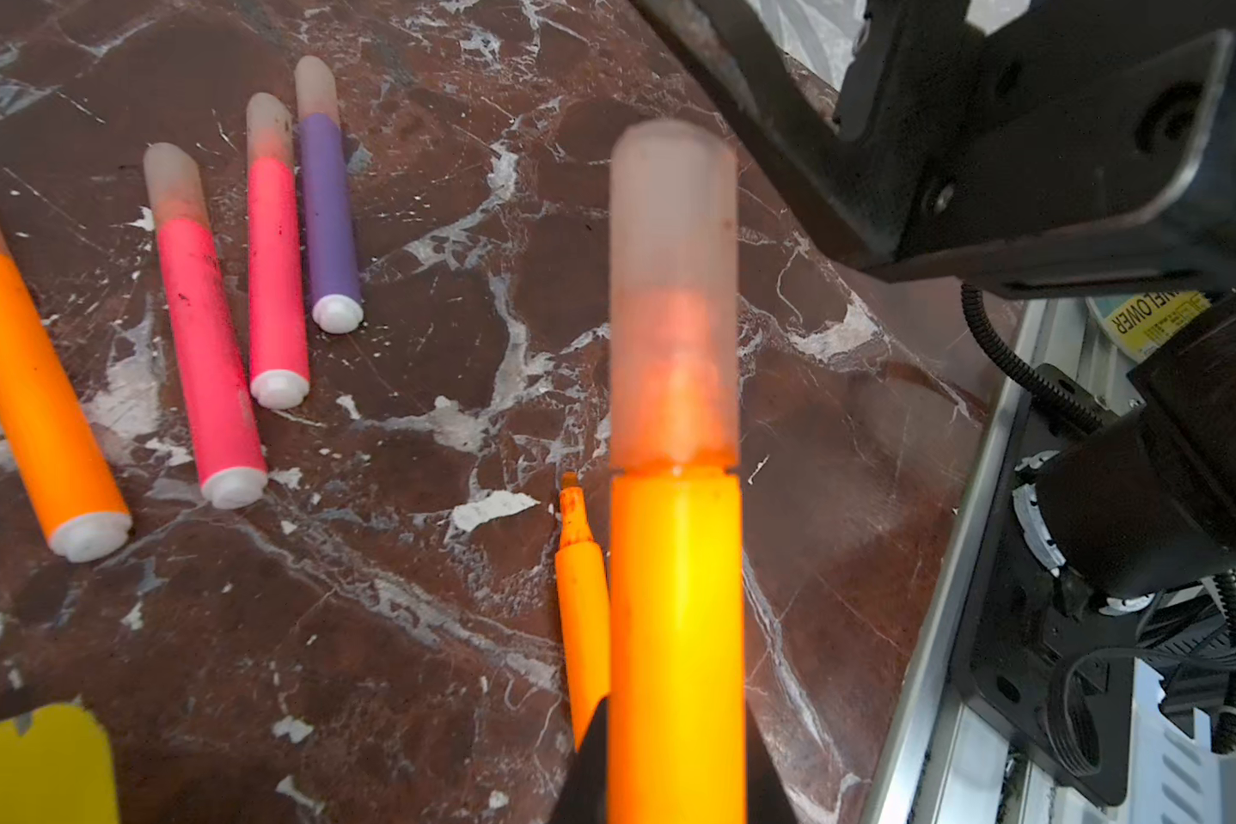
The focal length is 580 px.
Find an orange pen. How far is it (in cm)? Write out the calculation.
Position in the image: (676, 779)
Edge pixels: (612, 520), (740, 518)
Apparent span = sqrt((740 - 612)**2 + (520 - 518)**2) = 128 px
Physical span ~ 1.4 cm
Distance = focal length * physical span / apparent span = 580 * 1.4 / 128 = 6.3 cm
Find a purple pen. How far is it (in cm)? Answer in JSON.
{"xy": [333, 260], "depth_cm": 20.7}
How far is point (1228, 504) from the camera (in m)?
0.188
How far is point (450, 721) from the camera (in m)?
0.161
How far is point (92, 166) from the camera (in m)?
0.210
